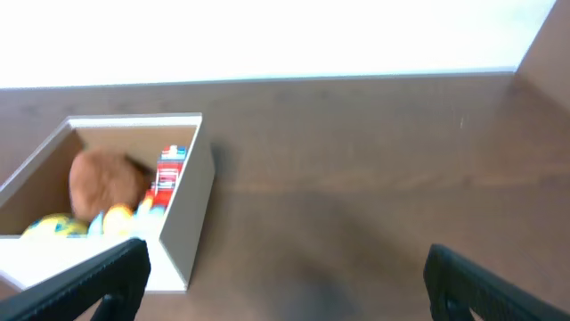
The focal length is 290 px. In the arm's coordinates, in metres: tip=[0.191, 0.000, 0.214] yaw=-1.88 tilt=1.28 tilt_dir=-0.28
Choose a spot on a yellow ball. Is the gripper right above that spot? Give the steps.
Yellow ball: pixel (56, 226)
Spot straight below the gripper: below the image
Error right in the image ≈ -0.246 m
Error up in the image ≈ 0.127 m
Image right, in the arm's axes = (cos(yaw), sin(yaw)) = (cos(-1.88), sin(-1.88)) = (-0.304, -0.953)
Image up, in the arm's axes = (-sin(yaw), cos(yaw)) = (0.953, -0.304)
Move = error right × image right + error up × image up = -0.246 × (-0.304, -0.953) + 0.127 × (0.953, -0.304) = (0.196, 0.196) m
Target = tip + move = (0.191, 0.000) + (0.196, 0.196) = (0.387, 0.196) m
Length of the move = √(0.196² + 0.196²) = 0.277 m
Lined up (within 0.02 m)? 0.277 ≥ 0.02, so no
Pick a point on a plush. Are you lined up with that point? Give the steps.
Plush: pixel (108, 179)
Spot straight below the gripper: below the image
Error right in the image ≈ -0.215 m
Error up in the image ≈ 0.186 m
Image right, in the arm's axes = (cos(yaw), sin(yaw)) = (cos(-1.88), sin(-1.88)) = (-0.304, -0.953)
Image up, in the arm's axes = (-sin(yaw), cos(yaw)) = (0.953, -0.304)
Move = error right × image right + error up × image up = -0.215 × (-0.304, -0.953) + 0.186 × (0.953, -0.304) = (0.243, 0.148) m
Target = tip + move = (0.191, 0.000) + (0.243, 0.148) = (0.434, 0.148) m
Length of the move = √(0.243² + 0.148²) = 0.285 m
Lined up (within 0.02 m)? 0.285 ≥ 0.02, so no
